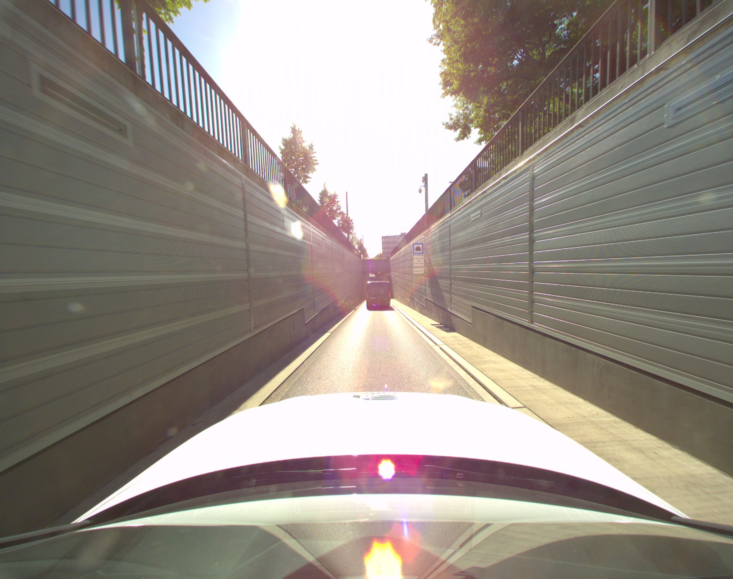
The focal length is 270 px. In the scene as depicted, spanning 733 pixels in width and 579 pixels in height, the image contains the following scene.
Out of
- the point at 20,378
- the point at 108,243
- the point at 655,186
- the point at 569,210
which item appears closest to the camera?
the point at 20,378

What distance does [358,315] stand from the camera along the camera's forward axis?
53.3 feet

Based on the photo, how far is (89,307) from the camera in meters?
2.08

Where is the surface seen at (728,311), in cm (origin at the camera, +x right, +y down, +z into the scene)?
(271, 18, 208)

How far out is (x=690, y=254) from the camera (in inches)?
91.5

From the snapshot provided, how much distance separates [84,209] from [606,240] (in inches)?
195

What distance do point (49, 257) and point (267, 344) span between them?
3896 millimetres

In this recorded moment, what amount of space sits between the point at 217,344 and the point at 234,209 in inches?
81.9

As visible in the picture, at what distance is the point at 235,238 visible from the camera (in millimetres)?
4317

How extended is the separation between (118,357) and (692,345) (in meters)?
4.83

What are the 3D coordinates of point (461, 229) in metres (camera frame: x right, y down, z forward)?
(2.73, -1.73, 8.29)

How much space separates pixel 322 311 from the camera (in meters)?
11.4

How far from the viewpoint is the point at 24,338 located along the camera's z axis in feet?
5.52

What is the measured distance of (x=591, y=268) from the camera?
11.0 feet

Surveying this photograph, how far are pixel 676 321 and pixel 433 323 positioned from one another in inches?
362

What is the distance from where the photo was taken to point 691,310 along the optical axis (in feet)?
7.65

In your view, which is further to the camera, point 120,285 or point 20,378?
point 120,285

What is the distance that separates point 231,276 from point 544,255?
486 cm

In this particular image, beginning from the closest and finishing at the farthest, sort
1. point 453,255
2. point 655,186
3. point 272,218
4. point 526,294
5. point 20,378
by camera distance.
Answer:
1. point 20,378
2. point 655,186
3. point 526,294
4. point 272,218
5. point 453,255

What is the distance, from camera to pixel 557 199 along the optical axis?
397 centimetres

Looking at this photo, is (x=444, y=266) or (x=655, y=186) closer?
(x=655, y=186)

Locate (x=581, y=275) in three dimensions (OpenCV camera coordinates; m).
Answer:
(2.71, -0.15, 3.54)

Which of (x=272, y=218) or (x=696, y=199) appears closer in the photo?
(x=696, y=199)
